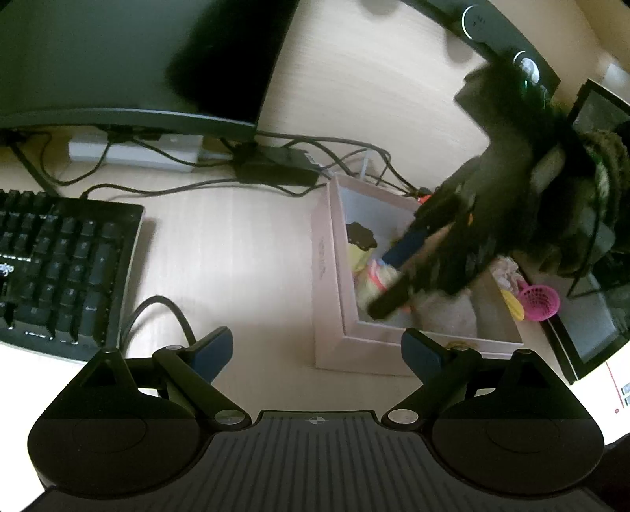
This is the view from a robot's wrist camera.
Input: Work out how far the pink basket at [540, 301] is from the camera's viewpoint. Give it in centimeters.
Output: 39.3 centimeters or so.
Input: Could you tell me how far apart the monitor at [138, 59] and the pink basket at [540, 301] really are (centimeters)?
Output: It's about 62.5 centimeters.
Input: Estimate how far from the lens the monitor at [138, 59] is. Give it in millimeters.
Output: Around 170 millimeters.
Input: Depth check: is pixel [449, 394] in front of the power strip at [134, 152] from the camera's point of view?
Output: yes
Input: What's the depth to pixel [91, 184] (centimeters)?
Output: It's 25.6 centimeters away.
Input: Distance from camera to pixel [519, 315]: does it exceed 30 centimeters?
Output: yes
